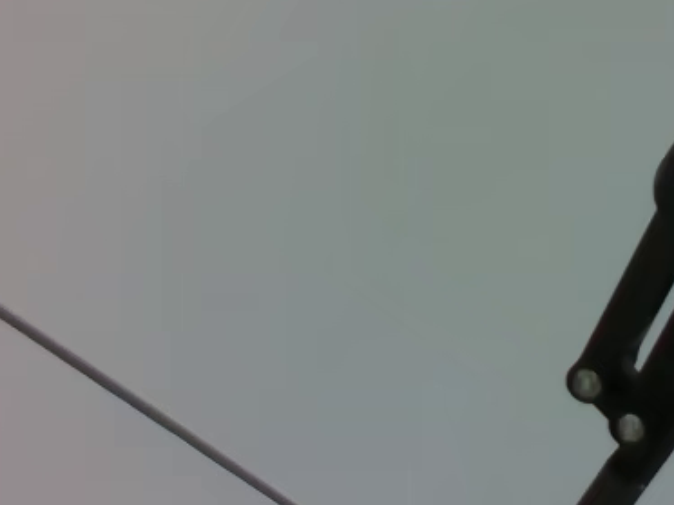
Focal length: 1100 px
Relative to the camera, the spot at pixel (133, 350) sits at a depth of 357 mm.
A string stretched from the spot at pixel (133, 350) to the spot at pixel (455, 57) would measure 187 mm.
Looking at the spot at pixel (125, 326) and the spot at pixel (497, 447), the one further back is the spot at pixel (497, 447).
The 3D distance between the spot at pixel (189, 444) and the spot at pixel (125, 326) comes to 43 mm.
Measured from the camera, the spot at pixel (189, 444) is 359 mm away.
